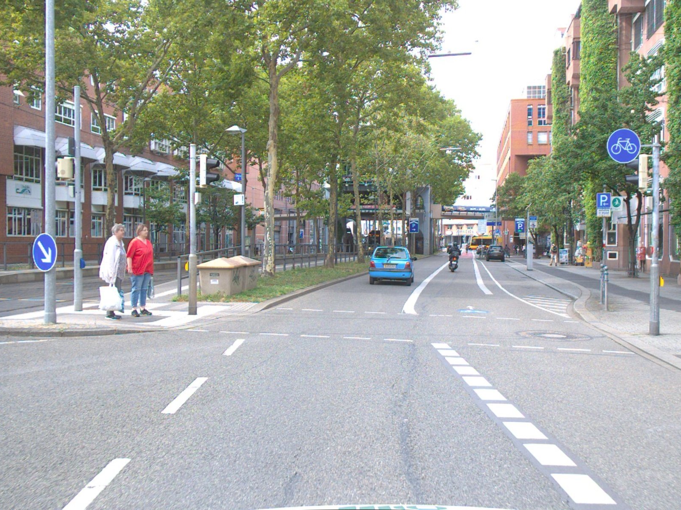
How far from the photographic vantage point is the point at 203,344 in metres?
10.4

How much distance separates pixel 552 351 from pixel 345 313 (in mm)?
5488

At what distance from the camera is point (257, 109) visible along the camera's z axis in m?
43.1

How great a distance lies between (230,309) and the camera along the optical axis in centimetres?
1488

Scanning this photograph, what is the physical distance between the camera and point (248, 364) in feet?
27.9

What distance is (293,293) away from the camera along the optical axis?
1900 centimetres

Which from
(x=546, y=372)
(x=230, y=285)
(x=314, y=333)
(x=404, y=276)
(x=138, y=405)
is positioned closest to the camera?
(x=138, y=405)

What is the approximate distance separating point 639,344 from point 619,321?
10.0 ft

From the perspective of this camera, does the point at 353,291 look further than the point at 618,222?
No

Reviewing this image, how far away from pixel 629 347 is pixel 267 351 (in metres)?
5.63

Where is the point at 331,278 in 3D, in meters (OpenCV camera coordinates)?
(-0.35, 0.83, 25.95)

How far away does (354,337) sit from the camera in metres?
11.2

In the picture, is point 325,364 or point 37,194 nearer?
point 325,364

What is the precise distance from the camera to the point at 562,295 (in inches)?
856

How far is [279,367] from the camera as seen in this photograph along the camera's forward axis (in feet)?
27.8

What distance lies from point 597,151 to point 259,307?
20269mm

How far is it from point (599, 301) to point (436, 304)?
442 centimetres

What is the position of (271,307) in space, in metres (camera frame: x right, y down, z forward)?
(-1.58, 1.14, 15.85)

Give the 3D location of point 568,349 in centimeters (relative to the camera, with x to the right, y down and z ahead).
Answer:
(349, 139, 1045)

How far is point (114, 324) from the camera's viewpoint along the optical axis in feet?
39.0

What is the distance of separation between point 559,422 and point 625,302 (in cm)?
1304

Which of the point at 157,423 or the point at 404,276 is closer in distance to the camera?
the point at 157,423

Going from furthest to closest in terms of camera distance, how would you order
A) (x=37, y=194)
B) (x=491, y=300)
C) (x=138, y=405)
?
1. (x=37, y=194)
2. (x=491, y=300)
3. (x=138, y=405)
